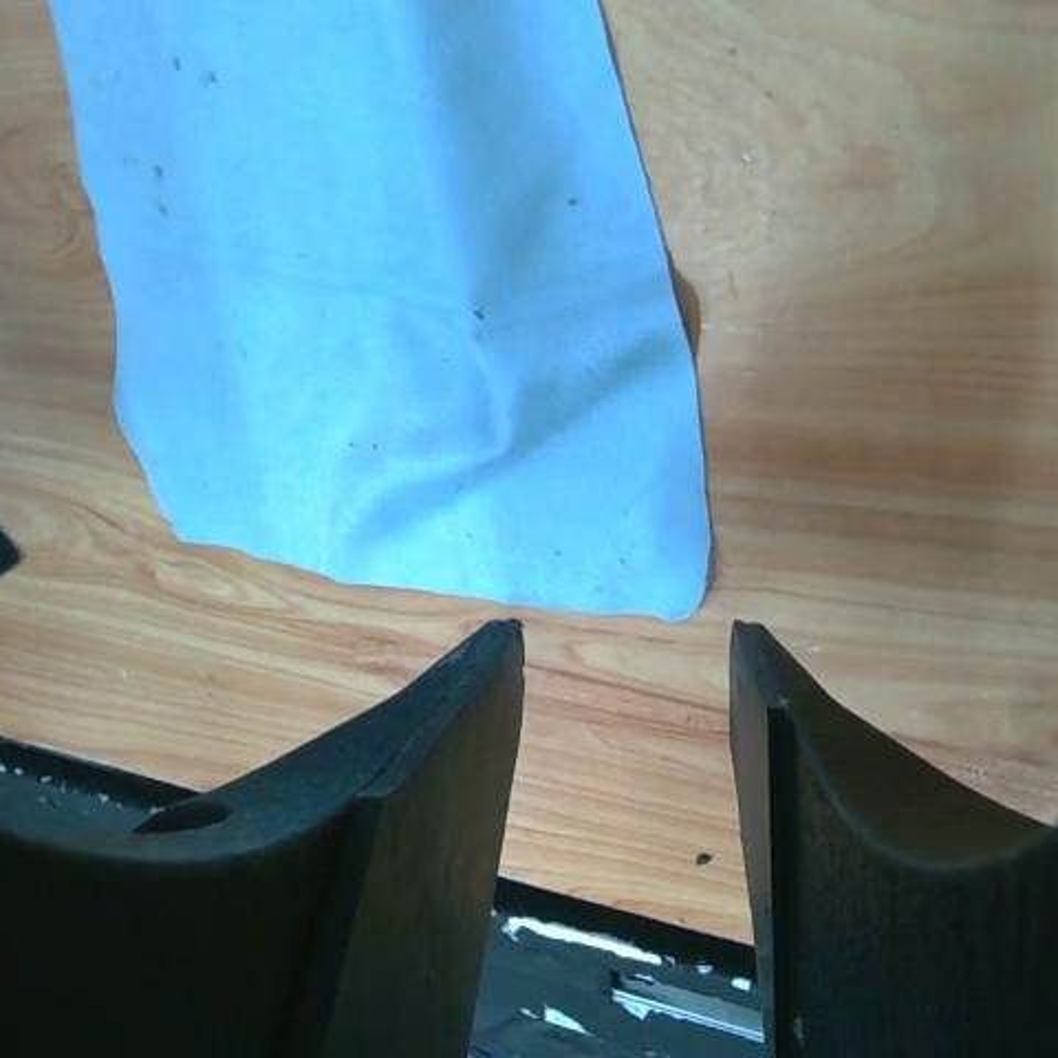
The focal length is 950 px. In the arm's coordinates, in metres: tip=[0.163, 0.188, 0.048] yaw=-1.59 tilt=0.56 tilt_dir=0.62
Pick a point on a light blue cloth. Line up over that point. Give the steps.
Light blue cloth: pixel (406, 364)
Where the gripper would land: (696, 553)
Error right in the picture ~ -0.059 m
Error up in the picture ~ 0.032 m
Picture right, in the arm's axes = (cos(yaw), sin(yaw)) = (cos(-1.59), sin(-1.59)) = (-0.019, -1.000)
Picture up, in the arm's axes = (-sin(yaw), cos(yaw)) = (1.000, -0.019)
Move = error right * picture right + error up * picture up = -0.059 * (-0.019, -1.000) + 0.032 * (1.000, -0.019) = (0.033, 0.058) m
New position = tip + move = (0.163, 0.188) + (0.033, 0.058) = (0.196, 0.246) m
Length of the move = sqrt(0.033**2 + 0.058**2) = 0.067 m
Already lined up (within 0.02 m)? 0.067 >= 0.02, so no
